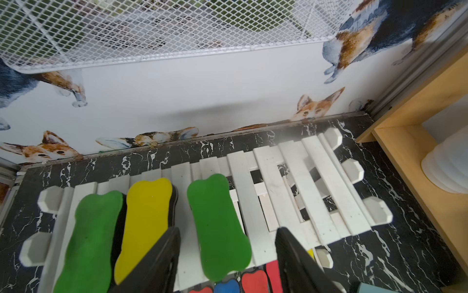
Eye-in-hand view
the green eraser at <225, 243> grip opening (millimetres):
33
depth reading for the green eraser at <225, 243> (millimetres):
122
